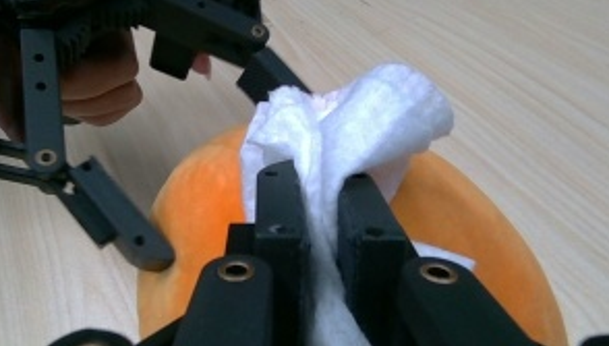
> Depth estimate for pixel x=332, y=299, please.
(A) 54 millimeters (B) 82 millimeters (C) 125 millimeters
(B) 82 millimeters
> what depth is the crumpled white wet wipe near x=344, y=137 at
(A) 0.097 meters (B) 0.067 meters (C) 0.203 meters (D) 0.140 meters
(A) 0.097 meters
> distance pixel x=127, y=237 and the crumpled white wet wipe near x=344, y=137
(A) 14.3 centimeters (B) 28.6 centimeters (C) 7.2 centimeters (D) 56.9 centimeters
(C) 7.2 centimeters
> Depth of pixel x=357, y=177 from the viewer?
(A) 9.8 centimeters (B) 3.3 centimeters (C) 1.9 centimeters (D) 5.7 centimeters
(A) 9.8 centimeters
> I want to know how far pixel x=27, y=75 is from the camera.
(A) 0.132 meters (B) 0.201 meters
(A) 0.132 meters
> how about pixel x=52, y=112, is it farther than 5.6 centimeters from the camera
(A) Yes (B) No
(A) Yes
